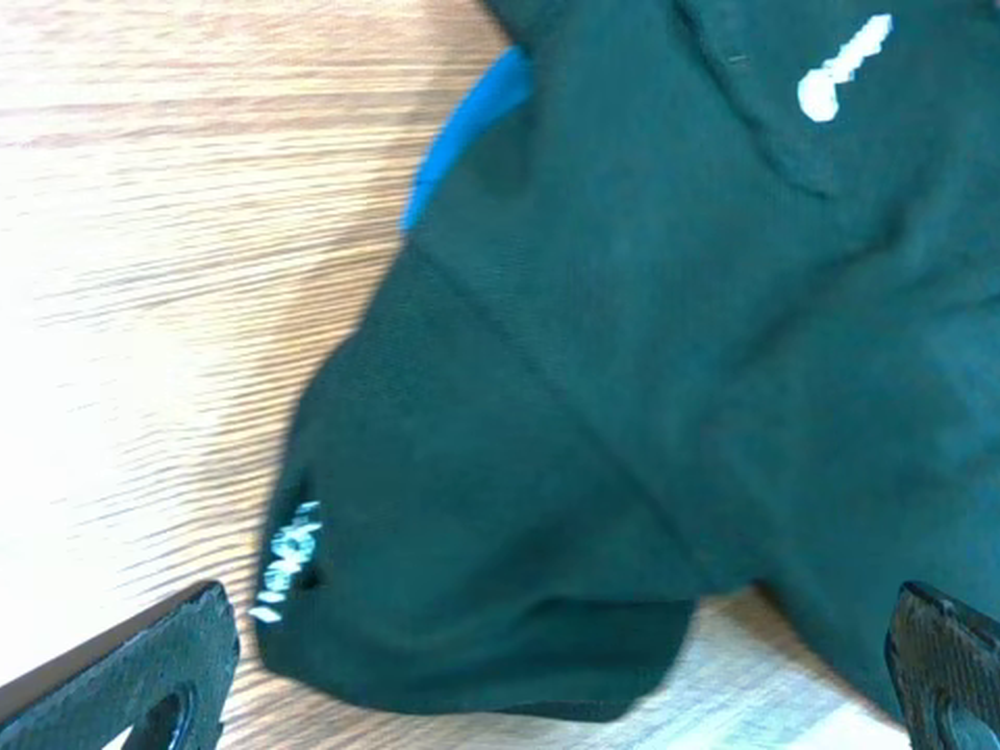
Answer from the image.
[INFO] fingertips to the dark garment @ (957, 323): 28 cm
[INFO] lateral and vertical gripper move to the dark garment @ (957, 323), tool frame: 18 cm right and 4 cm down
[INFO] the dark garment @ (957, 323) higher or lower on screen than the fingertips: higher
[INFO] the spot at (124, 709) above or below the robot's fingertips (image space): below
